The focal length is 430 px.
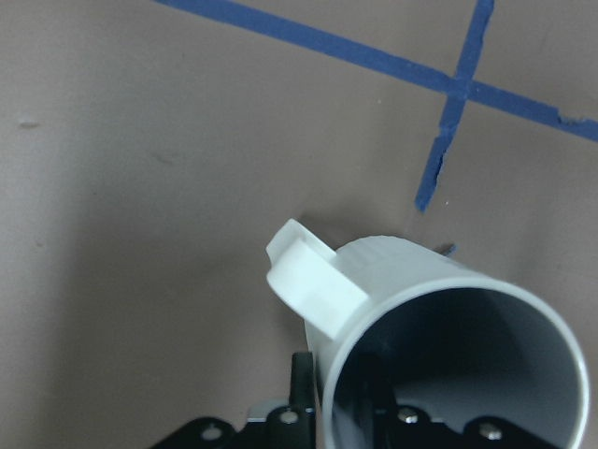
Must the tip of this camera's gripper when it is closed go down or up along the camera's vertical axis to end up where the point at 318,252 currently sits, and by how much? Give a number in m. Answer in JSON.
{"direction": "up", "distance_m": 0.049}

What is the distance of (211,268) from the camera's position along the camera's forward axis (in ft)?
0.70

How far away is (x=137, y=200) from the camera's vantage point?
0.21 m

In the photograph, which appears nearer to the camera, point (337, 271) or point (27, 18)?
point (337, 271)

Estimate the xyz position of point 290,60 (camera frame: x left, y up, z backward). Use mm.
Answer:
(5, 78, -204)

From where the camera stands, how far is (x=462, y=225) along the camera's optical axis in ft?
0.74

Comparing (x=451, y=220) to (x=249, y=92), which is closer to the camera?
(x=249, y=92)

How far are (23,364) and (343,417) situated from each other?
0.16 m

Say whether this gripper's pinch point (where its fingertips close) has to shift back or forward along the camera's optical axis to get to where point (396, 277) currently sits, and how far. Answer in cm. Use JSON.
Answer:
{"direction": "back", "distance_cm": 2.4}

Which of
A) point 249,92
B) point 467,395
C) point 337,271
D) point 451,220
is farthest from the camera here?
point 451,220

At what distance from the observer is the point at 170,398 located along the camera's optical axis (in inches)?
8.74

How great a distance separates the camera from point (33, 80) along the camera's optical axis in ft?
0.64

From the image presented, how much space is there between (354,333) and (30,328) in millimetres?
171

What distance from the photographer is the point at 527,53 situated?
21.6 centimetres

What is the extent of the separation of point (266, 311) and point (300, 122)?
0.10m

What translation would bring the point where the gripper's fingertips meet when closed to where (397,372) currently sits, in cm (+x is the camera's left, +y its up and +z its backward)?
(-3.6, -1.7, -6.0)

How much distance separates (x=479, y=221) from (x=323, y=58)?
4.51 inches

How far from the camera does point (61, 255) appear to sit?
206 millimetres

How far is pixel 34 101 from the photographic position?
0.20 meters

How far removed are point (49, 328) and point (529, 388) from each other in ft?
0.69

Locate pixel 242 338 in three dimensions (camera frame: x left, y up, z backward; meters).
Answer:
(0.030, -0.057, -0.221)

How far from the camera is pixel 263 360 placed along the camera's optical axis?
0.22 m

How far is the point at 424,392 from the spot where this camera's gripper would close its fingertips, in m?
0.07

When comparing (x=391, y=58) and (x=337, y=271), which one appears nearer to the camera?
(x=337, y=271)

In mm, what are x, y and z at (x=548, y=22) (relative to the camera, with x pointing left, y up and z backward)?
(-123, 101, -215)

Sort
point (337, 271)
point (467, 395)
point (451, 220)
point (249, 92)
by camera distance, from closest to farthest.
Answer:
point (337, 271) < point (467, 395) < point (249, 92) < point (451, 220)

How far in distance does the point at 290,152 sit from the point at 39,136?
11.5cm
